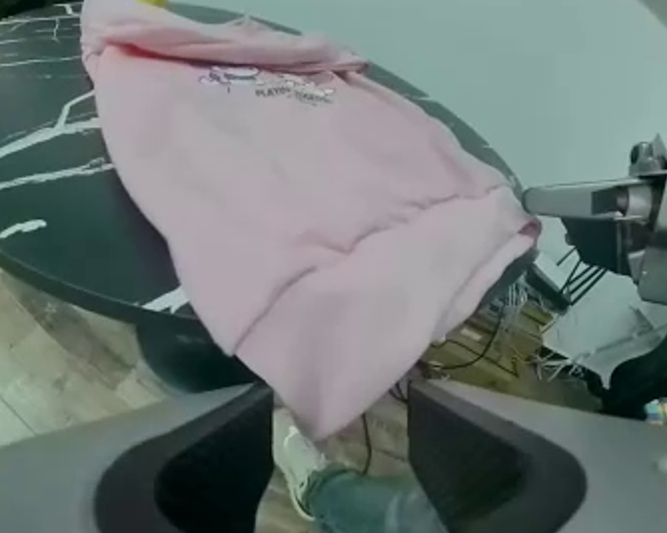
Between pixel x=368, y=434 and pixel x=134, y=142, what's the distance (inches)?
Answer:
34.8 inches
Distance of pixel x=368, y=434 from camera < 24 inches?
Answer:
no
At what distance from the camera does pixel x=104, y=238 appear (inches)?
Answer:
4.2 inches
How much more depth does pixel x=466, y=128 have than pixel x=134, y=142 (inches)?
Answer:
14.7 inches
Tell me the distance from the viewpoint to pixel x=170, y=308. Answer in inches.
Answer:
4.0 inches
How far is pixel x=182, y=422 from me, looking through this camera (inches)?
Answer:
3.1 inches
Estimate depth: pixel x=416, y=394. Answer in inches.
Answer:
4.1 inches
how far between pixel x=466, y=128 and pixel x=104, y=238
Answer in inches.
Answer:
23.2 inches
